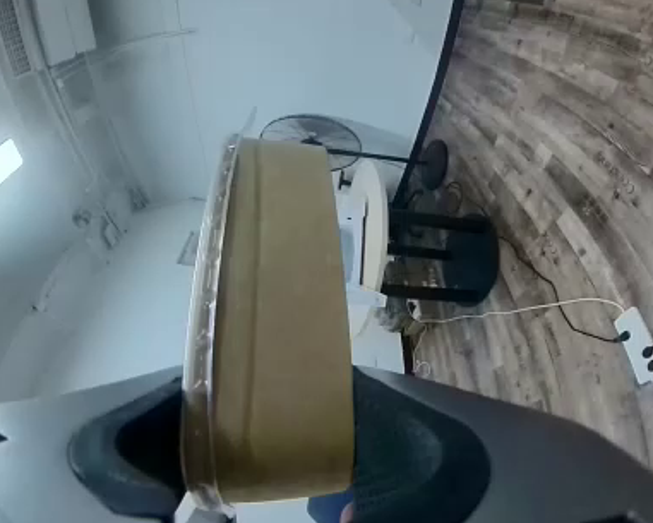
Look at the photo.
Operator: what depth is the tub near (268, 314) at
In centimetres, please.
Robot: 8.8 cm
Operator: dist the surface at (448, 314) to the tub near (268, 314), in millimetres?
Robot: 1934 mm
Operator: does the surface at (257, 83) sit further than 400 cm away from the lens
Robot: nope
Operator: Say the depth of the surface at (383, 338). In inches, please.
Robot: 92.2 in
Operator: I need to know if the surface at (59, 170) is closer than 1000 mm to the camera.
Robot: nope
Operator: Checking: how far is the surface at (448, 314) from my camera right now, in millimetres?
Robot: 1777 mm
